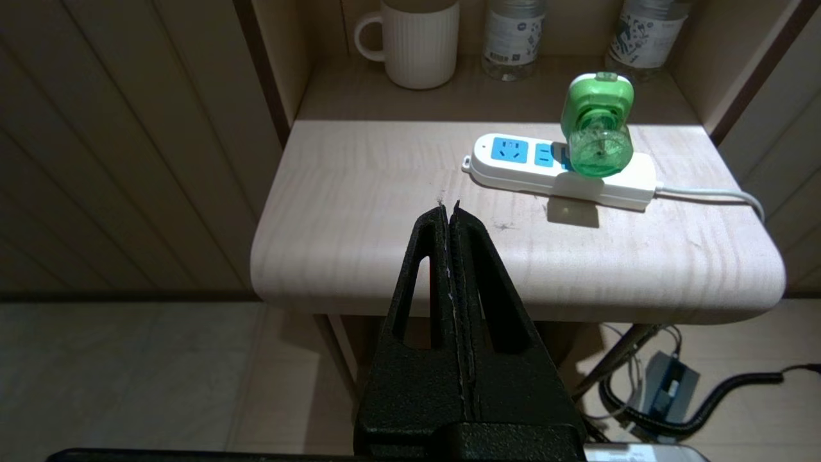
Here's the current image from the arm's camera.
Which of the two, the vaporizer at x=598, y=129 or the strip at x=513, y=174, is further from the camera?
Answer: strip
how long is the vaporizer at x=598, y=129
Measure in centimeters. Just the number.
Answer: 8.3
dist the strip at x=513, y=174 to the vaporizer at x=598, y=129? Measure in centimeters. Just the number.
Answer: 8.6
